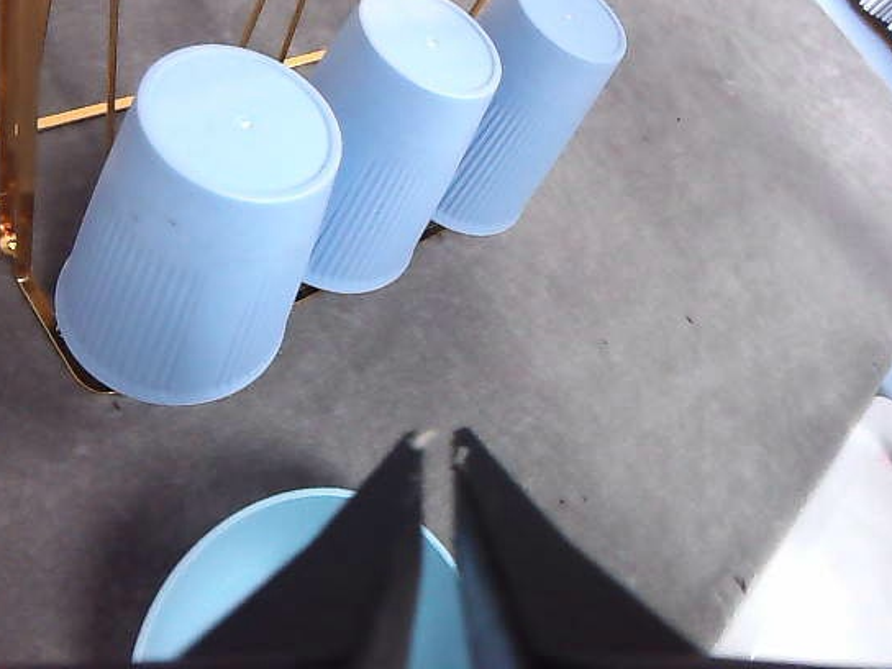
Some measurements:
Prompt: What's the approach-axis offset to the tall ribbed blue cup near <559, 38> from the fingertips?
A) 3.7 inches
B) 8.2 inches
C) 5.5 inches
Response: B

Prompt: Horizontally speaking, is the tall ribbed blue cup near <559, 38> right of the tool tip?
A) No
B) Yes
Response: B

